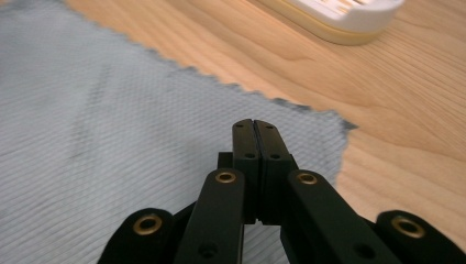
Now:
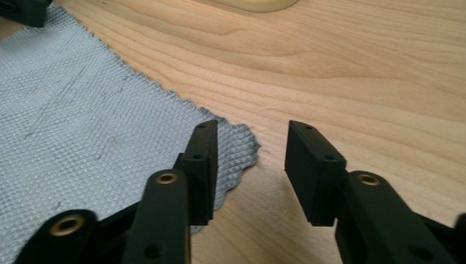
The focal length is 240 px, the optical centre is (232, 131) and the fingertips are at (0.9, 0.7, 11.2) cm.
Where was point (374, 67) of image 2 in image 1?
[454, 145]
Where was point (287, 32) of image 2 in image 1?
[361, 76]
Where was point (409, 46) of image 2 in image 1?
out of view
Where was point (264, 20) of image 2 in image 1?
[336, 53]
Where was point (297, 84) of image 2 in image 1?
[369, 145]
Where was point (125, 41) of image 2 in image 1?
[174, 37]
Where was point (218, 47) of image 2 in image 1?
[283, 75]
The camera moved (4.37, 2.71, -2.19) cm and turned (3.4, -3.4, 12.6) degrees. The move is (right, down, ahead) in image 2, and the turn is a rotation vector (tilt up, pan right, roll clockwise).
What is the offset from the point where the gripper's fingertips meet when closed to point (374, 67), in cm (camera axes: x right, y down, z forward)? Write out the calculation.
Same point in image 1: (454, 145)
Lens distortion: small
Without the rotation = (454, 145) rotated by (-3.4, 3.4, -12.6) degrees = (481, 107)
Disparity in x = 481 - 374 = 107 px
Pixels from centre = 481 - 232 = 249 px
Depth = (focal length · move right - pixels from centre · move ahead) / disparity = (240 · 4.37 - 249 · (-2.19)) / 107 = (1048.8 - (-545.31)) / 107 = 1594.11 / 107 = 14.9 cm
Right of the camera = (x - centre x) · depth / focal length = (374 - 232) · 14.9 / 240 = 8.8 cm
Down from the camera = (y - centre y) · depth / focal length = (67 - 131) · 14.9 / 240 = -4.0 cm
Offset = (right, down, depth) - fingertips = (8.8, -4.0, 14.9) - (0.9, 0.7, 11.2) = (7.9, -4.7, 3.7) cm
Would the fingertips close on that exact spot? no
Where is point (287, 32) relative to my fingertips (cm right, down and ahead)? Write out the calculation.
Same point in image 1: (361, 76)
Lens distortion: small
Without the rotation = (361, 76) rotated by (-3.4, 3.4, -12.6) degrees = (364, 60)
Disparity in x = 364 - 287 = 77 px
Pixels from centre = 364 - 232 = 132 px
Depth = (focal length · move right - pixels from centre · move ahead) / disparity = (240 · 4.37 - 132 · (-2.19)) / 77 = (1048.8 - (-289.08)) / 77 = 1337.88 / 77 = 17.4 cm
Right of the camera = (x - centre x) · depth / focal length = (287 - 232) · 17.4 / 240 = 4.0 cm
Down from the camera = (y - centre y) · depth / focal length = (32 - 131) · 17.4 / 240 = -7.2 cm
Offset = (right, down, depth) - fingertips = (4.0, -7.2, 17.4) - (0.9, 0.7, 11.2) = (3.1, -7.9, 6.2) cm
Would the fingertips close on that exact spot? no
